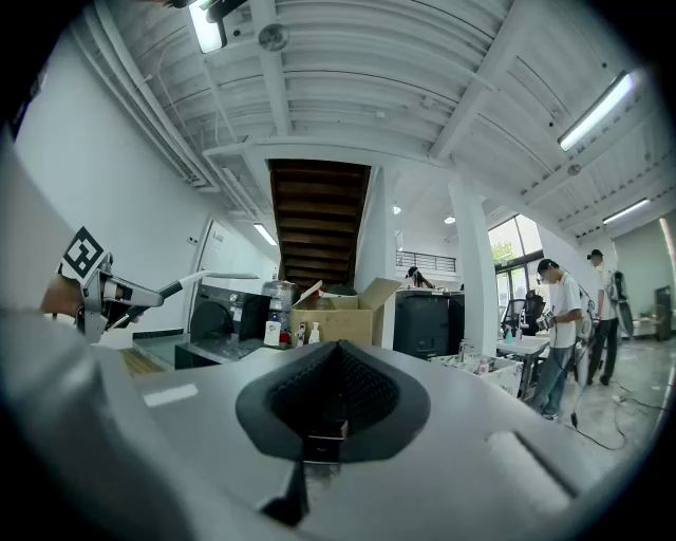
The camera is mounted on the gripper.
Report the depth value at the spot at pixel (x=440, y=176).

around 151.9 cm

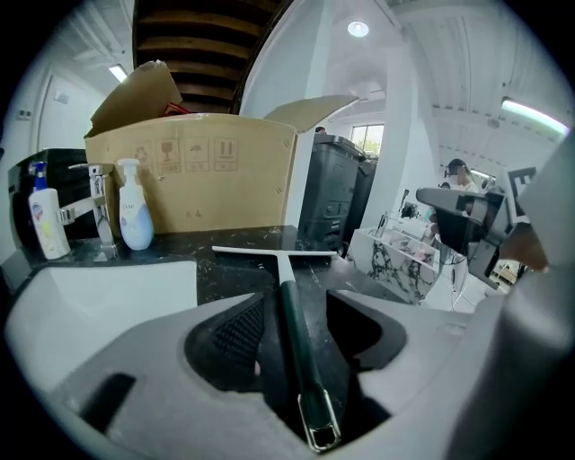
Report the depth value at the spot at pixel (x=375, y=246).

around 60.6 cm

